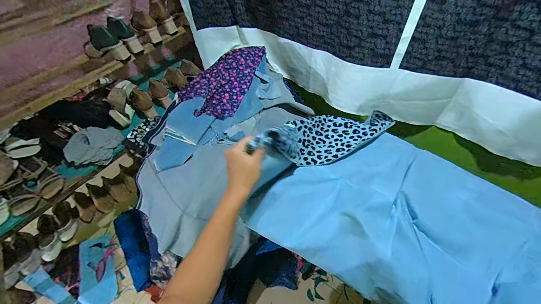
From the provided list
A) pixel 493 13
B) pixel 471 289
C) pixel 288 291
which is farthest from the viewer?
pixel 288 291

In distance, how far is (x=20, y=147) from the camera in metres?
0.91

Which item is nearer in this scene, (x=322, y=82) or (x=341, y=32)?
(x=341, y=32)

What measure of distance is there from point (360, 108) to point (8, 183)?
1.41 meters

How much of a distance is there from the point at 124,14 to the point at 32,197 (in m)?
0.91

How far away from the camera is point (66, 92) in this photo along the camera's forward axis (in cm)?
96.5

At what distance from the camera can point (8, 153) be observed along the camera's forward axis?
0.88 meters

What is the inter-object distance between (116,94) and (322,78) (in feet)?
3.06

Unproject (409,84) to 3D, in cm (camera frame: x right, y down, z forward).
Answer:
(54.7, -26.8, 89.4)

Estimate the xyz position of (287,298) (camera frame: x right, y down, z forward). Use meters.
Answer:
(0.084, 0.744, 1.156)

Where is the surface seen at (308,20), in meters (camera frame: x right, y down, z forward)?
(0.158, -0.550, 0.953)

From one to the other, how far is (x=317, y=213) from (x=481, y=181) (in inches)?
19.65

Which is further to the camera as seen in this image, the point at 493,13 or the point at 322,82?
the point at 322,82

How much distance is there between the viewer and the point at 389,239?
1.782 feet

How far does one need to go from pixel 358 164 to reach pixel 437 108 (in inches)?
19.21

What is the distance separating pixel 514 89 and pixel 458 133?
0.24m

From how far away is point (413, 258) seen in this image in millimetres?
533

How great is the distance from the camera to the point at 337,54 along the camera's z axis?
36.67 inches

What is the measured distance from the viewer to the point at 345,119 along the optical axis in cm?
85.6

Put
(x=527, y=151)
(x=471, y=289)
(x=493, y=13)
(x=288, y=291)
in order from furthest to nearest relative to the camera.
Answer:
(x=288, y=291), (x=527, y=151), (x=493, y=13), (x=471, y=289)

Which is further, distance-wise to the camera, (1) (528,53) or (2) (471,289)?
(1) (528,53)

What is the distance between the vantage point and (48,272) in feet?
4.21

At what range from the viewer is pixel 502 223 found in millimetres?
615
